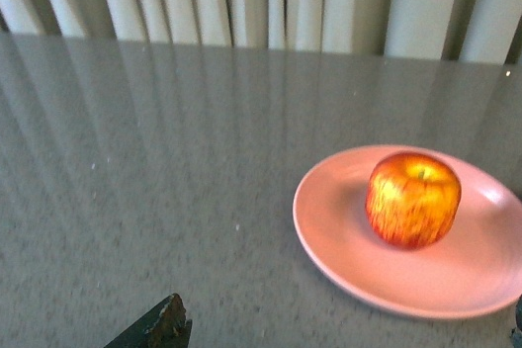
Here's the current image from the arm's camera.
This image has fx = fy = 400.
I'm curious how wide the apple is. I'd say 65mm.
